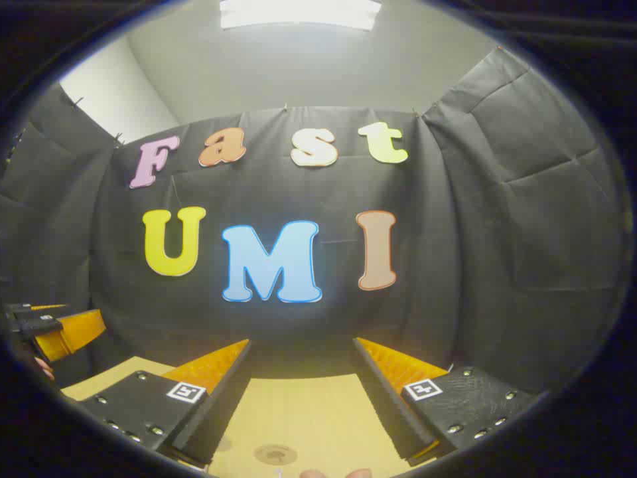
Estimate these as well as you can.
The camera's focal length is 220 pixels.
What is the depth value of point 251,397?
486 mm
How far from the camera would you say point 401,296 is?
740 mm
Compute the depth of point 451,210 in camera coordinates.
734 mm
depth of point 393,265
754 mm
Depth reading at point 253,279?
677 mm
